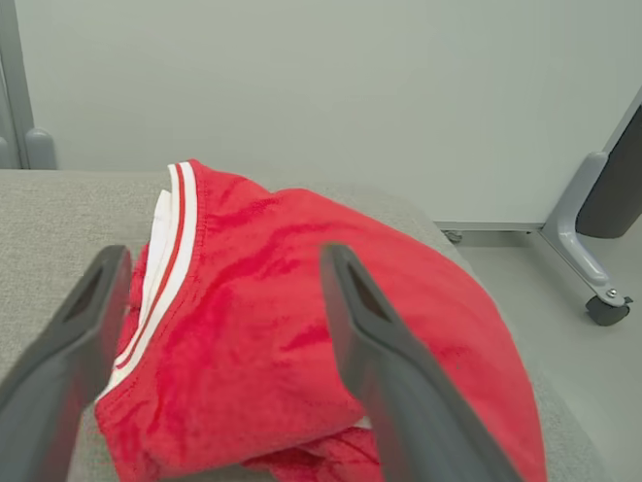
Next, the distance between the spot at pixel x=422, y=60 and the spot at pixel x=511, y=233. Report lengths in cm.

49.4 centimeters

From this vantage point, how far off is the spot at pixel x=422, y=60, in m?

0.708 meters

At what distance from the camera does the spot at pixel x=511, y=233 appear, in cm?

107.4 centimeters

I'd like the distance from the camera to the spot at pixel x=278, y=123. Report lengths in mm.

714 millimeters

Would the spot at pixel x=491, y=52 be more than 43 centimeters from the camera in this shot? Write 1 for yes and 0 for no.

1

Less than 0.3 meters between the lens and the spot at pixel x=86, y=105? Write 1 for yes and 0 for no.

0

